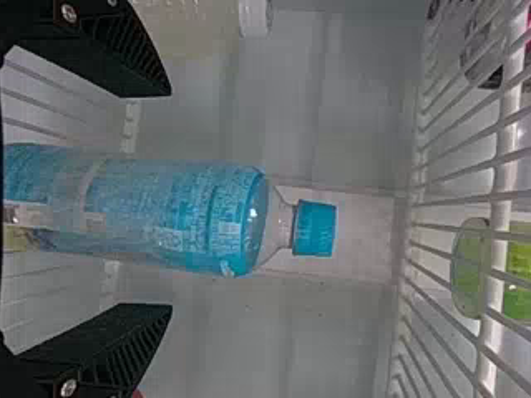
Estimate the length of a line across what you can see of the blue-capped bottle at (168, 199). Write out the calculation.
Physical size ≈ 5.8 cm
Opposite edges: (161, 264), (173, 161)
Size in the image = √((173 − 161)² + (264 − 161)²) = 104 px
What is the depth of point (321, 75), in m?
0.363
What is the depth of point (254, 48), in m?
0.366
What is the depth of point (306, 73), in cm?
36.4
